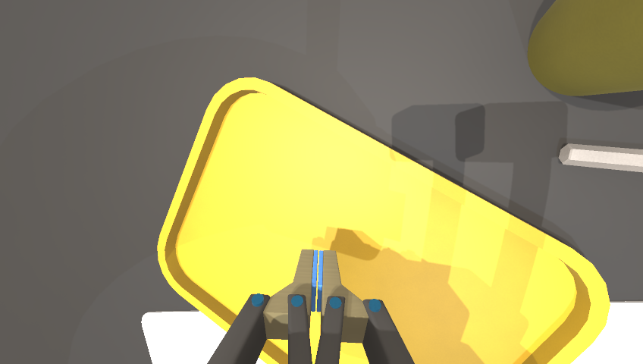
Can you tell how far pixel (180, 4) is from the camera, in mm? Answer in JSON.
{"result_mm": 172}
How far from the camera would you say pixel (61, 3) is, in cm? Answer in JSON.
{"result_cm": 20.2}
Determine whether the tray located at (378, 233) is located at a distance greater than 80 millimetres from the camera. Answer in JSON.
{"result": true}
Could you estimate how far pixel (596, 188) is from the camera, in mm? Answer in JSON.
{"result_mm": 122}
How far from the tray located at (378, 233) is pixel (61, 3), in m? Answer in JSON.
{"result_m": 0.299}
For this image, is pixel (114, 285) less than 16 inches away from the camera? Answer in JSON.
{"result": true}
